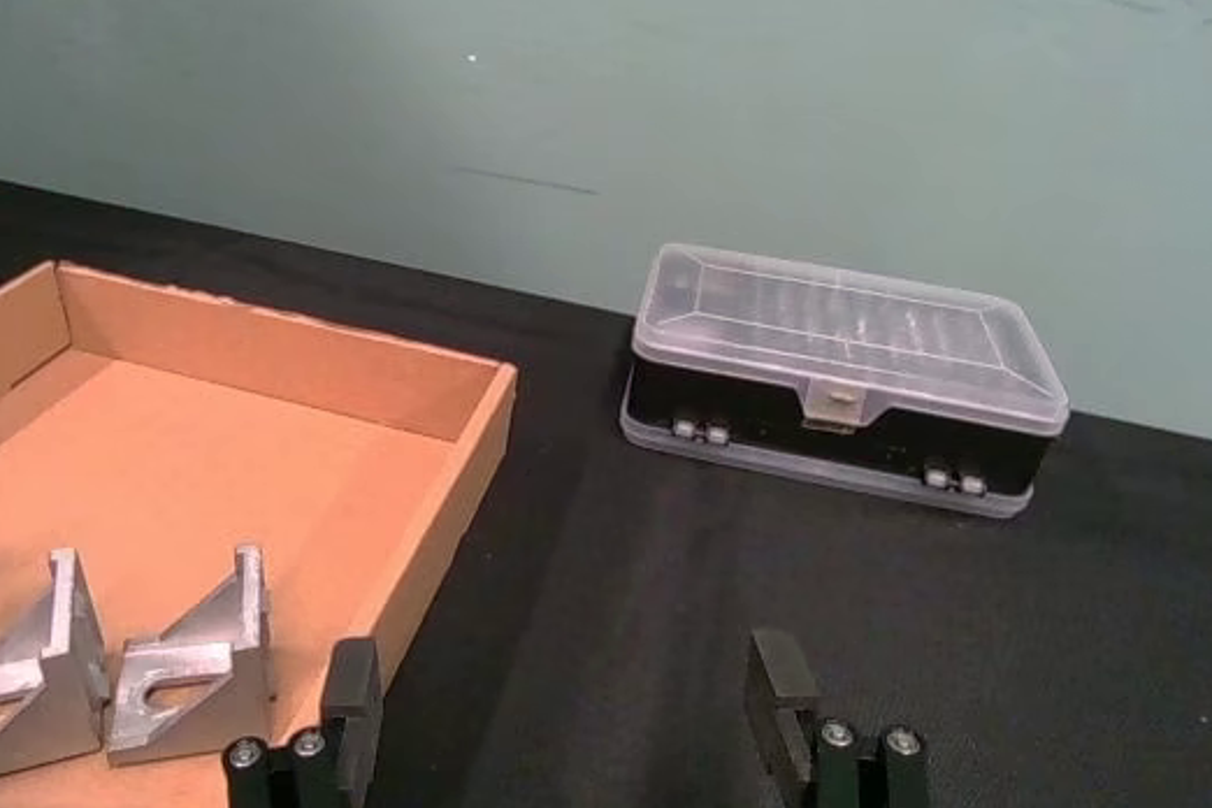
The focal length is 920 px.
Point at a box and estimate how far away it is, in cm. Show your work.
Pixel: (855, 379)
Endpoints: (635, 337), (1064, 420)
Size in pixels = √((1064 − 635)² + (420 − 337)²) = 437 px
Physical size ≈ 15.0 cm
Depth = focal length × physical size / size in pixels = 920 × 15.0 / 437 = 31.6 cm
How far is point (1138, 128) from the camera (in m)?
0.574
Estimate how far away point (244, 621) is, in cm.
21.6
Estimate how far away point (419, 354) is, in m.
0.340
